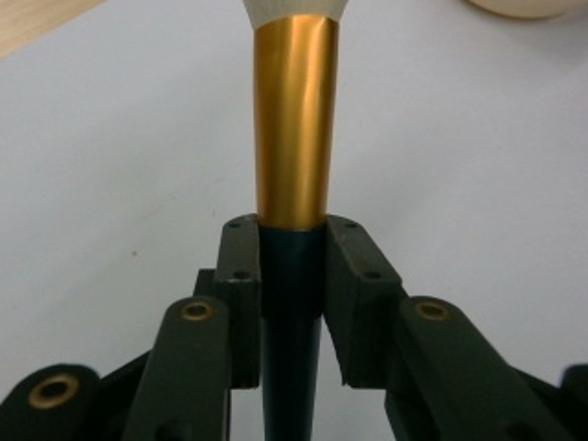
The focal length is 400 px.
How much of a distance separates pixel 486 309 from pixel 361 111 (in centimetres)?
12.0

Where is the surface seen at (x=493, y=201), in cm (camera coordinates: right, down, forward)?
(9.9, -1.0, 21.0)

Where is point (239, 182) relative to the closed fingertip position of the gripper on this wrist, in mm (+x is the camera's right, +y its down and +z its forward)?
(-27, -27, 90)

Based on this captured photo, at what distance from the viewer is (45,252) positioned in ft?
0.59

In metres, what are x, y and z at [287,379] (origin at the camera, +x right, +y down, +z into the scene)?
(-0.002, 0.039, 0.098)

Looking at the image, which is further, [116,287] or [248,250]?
[116,287]

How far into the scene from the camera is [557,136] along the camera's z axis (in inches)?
9.00

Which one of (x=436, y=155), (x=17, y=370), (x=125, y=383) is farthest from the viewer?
(x=436, y=155)

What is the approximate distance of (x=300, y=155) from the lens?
0.271ft

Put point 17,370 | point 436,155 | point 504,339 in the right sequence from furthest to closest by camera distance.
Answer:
1. point 436,155
2. point 504,339
3. point 17,370

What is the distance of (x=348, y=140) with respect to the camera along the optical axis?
0.719 feet

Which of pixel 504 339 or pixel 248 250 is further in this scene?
pixel 504 339

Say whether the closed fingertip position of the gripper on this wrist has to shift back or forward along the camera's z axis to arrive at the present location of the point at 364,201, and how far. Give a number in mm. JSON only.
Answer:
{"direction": "forward", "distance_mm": 91}

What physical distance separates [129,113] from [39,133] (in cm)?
5.1

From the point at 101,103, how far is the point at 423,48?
0.20 m

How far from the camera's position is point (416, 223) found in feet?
0.66

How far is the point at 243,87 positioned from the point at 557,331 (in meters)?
0.20

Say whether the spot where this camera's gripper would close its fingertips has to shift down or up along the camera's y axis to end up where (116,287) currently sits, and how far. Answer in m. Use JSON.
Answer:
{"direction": "down", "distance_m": 0.023}

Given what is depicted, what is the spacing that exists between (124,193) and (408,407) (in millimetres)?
175

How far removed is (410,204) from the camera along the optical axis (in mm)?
205

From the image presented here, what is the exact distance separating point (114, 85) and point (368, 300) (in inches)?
8.51

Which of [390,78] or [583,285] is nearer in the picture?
[583,285]

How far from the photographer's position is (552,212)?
8.23 inches

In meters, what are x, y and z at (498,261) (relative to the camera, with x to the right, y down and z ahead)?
(0.095, 0.019, 0.196)

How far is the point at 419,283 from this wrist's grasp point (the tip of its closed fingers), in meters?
0.10

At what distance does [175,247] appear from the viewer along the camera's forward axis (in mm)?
187

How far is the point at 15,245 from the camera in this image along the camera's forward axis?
181mm
